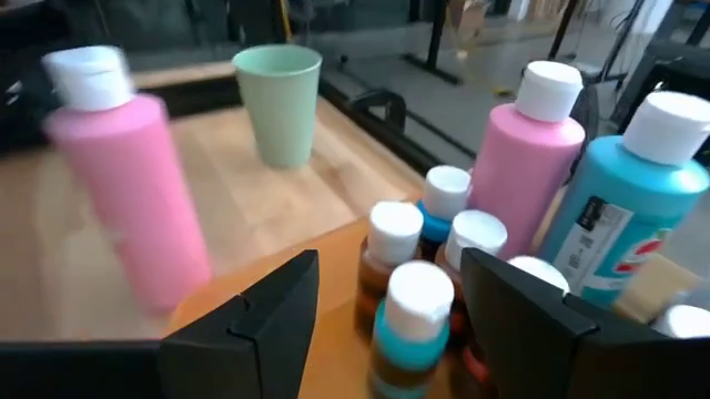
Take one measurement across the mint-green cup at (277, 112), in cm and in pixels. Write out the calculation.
True size ≈ 12.6 cm
Opposite edges: (277, 44), (277, 167)
Apparent size = 167 − 44 = 123 px
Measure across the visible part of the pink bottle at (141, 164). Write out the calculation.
True size ≈ 4.8 cm
Opposite edges: (89, 194), (174, 147)
Apparent size = √((174 − 89)² + (194 − 147)²) = 97 px
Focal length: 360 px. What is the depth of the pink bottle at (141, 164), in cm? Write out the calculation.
Distance from the camera = focal length × true size ÷ apparent size = 360 × 4.8 ÷ 97 = 17.8 cm
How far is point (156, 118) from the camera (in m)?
0.177
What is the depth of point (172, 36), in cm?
318.1
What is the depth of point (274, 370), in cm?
6.7
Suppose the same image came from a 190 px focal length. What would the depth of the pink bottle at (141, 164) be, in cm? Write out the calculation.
Distance from the camera = focal length × true size ÷ apparent size = 190 × 4.8 ÷ 97 = 9.4 cm
